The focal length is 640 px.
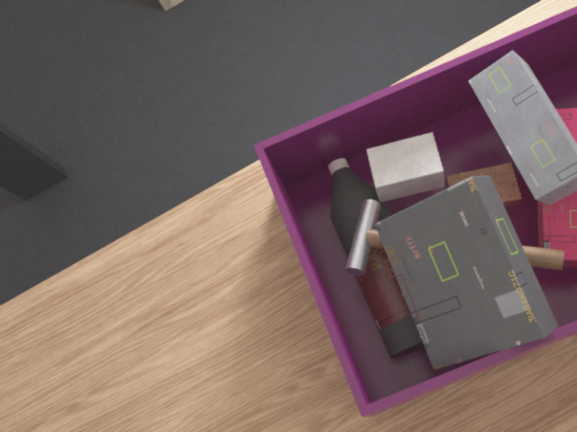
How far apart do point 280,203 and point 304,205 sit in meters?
0.175

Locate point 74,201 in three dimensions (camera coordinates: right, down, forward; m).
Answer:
(-0.727, -0.050, 2.162)

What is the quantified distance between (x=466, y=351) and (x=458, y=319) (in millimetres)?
41

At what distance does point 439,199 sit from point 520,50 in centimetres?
28.7

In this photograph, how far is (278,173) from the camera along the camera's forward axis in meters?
1.007

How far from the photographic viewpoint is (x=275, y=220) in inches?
41.63

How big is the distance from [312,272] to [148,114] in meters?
1.523

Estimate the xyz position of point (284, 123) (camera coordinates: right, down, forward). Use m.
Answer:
(-0.013, -0.307, 2.104)

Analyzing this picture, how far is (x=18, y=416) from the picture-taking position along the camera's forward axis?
103.8 cm

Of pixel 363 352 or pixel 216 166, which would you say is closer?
pixel 363 352

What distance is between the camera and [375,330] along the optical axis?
97.2cm

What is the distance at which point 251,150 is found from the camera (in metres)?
2.097

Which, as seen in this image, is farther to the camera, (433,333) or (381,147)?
(381,147)

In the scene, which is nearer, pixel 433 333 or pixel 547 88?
pixel 433 333

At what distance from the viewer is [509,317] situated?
2.509 feet

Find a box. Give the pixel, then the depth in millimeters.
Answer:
(465, 274), 796 millimeters

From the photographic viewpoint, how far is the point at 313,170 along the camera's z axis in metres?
1.045

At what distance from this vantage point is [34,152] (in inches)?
78.88
